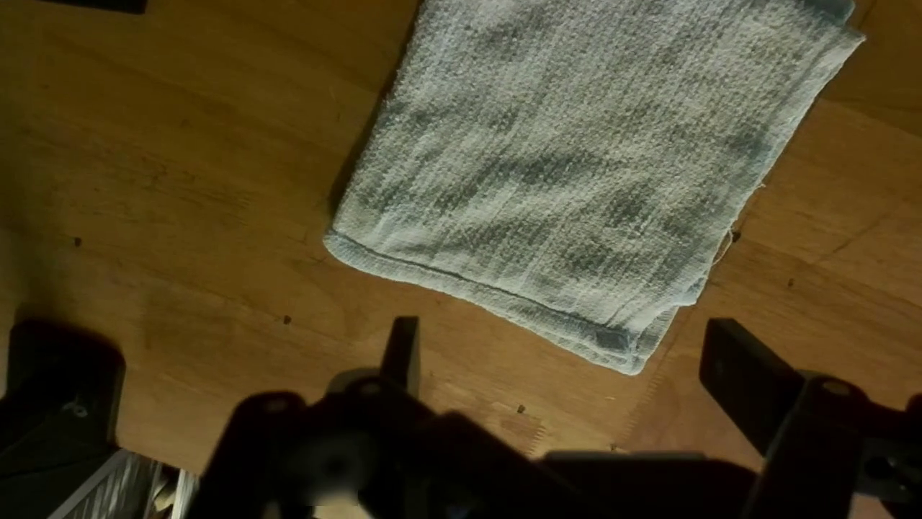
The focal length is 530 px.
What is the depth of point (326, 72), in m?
0.281
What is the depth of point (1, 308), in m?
0.360
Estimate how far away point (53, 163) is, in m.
0.318
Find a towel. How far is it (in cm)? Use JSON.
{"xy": [587, 121], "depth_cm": 27.4}
